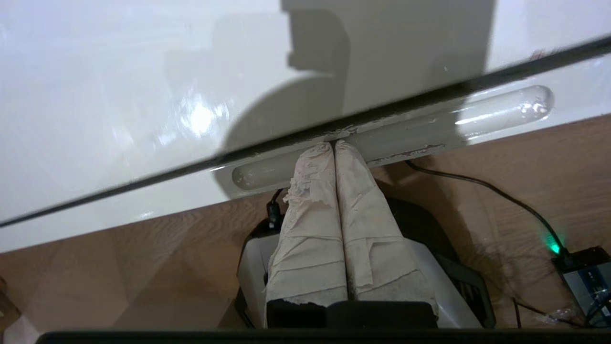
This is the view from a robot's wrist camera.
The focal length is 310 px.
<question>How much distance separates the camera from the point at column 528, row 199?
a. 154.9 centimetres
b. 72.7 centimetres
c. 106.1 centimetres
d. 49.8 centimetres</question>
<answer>b</answer>
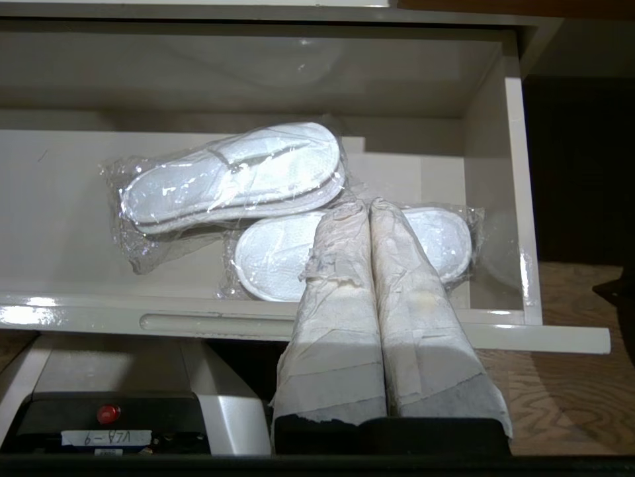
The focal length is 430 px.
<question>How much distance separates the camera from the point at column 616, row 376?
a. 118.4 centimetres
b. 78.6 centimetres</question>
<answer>b</answer>
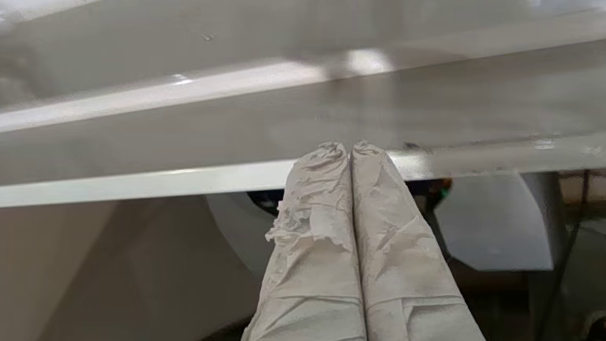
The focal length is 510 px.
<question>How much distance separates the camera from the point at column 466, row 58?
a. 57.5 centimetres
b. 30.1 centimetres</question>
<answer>b</answer>
